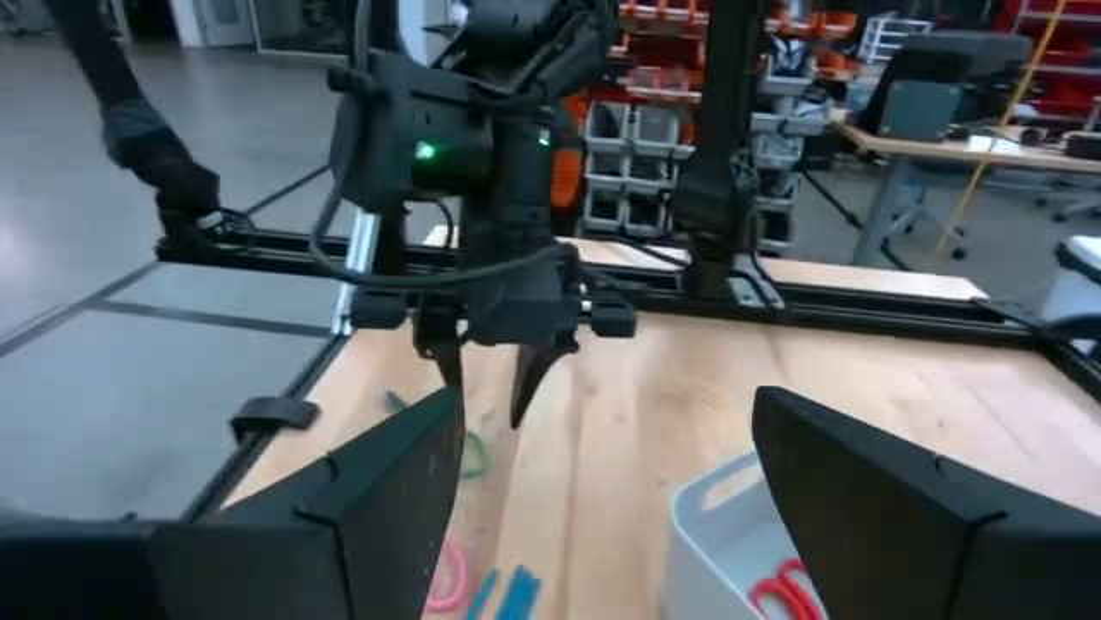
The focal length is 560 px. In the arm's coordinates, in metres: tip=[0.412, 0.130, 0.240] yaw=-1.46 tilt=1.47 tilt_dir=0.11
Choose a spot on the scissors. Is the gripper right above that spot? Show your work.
Scissors: pixel (781, 588)
Where the gripper would land: below the image
Offset right in the image: about 0.129 m
Offset up in the image: about 0.132 m
Image right, in the arm's axes = (cos(yaw), sin(yaw)) = (cos(-1.46), sin(-1.46)) = (0.111, -0.994)
Image up, in the arm's axes = (-sin(yaw), cos(yaw)) = (0.994, 0.111)
Move = offset right * image right + offset up * image up = 0.129 * (0.111, -0.994) + 0.132 * (0.994, 0.111) = (0.146, -0.114) m
Target = tip + move = (0.412, 0.130) + (0.146, -0.114) = (0.558, 0.016) m
Distance to move = sqrt(0.146^2 + (-0.114)^2) = 0.185 m
Lined up (within 0.02 m)? 0.185 >= 0.02, so no
